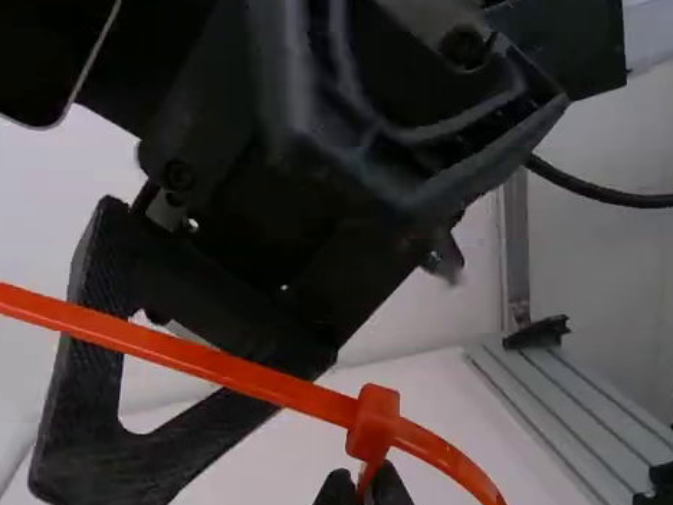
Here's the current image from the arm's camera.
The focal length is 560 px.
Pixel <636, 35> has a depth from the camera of 0.227 meters.
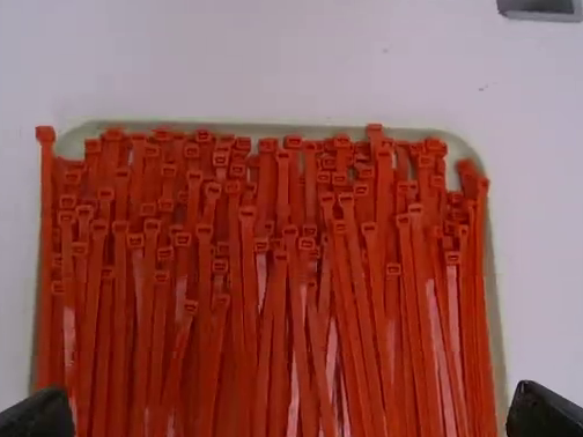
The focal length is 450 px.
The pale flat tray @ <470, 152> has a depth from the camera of 0.286 meters.
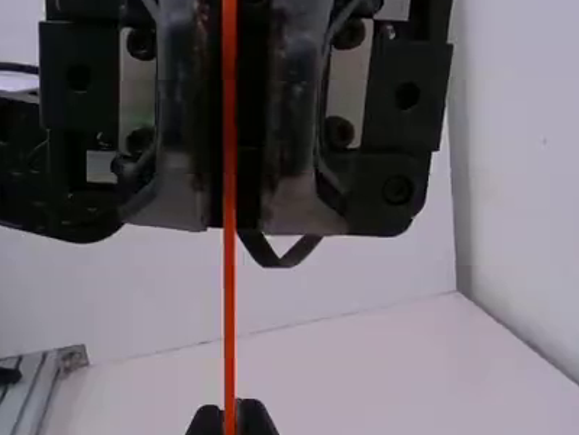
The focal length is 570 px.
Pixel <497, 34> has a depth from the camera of 0.791 meters.
